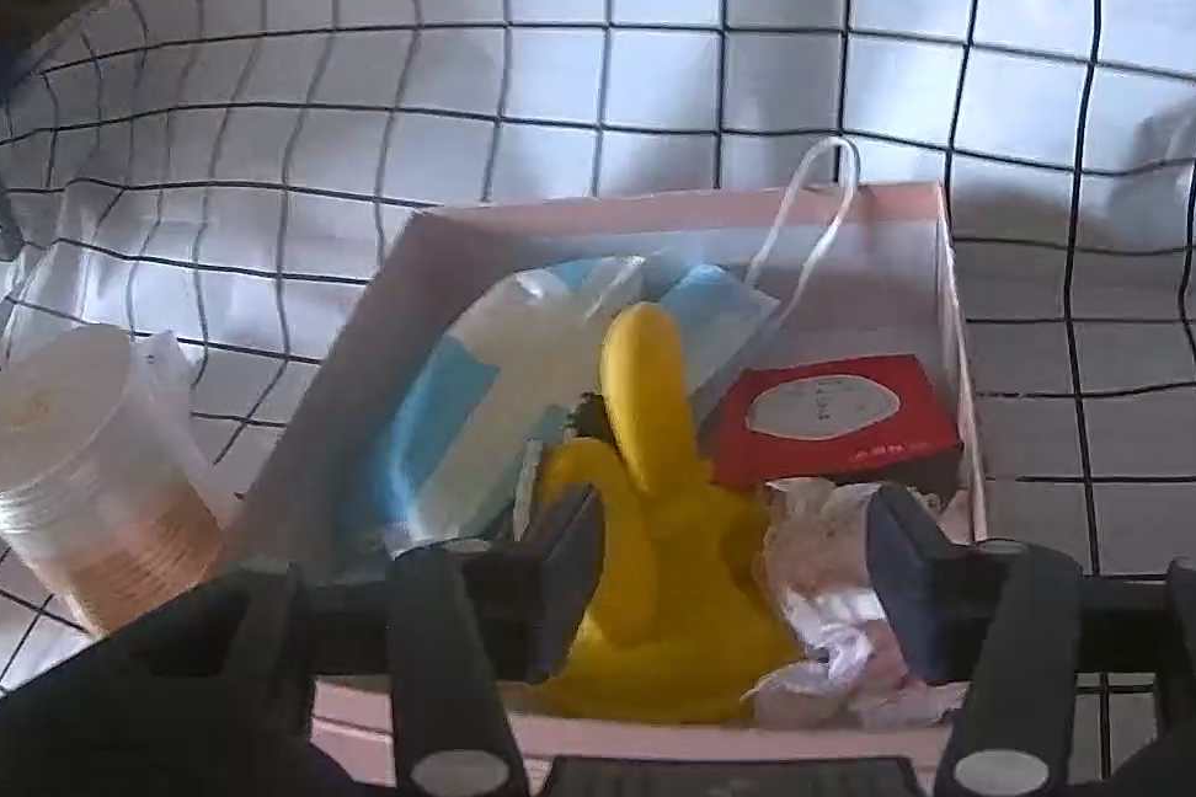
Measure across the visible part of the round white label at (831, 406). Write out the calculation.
True size ≈ 4.8 cm
Edge pixels: (746, 419), (897, 397)
Size in the image = √((897 − 746)² + (419 − 397)²) = 153 px
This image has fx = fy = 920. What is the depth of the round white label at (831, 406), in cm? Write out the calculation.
Distance from the camera = focal length × true size / size in the image = 920 × 4.8 / 153 = 28.9 cm
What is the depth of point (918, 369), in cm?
29.4
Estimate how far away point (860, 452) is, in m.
0.256
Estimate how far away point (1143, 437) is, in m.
0.261
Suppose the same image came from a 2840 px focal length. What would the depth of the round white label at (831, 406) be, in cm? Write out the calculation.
Distance from the camera = focal length × true size / size in the image = 2840 × 4.8 / 153 = 89.1 cm
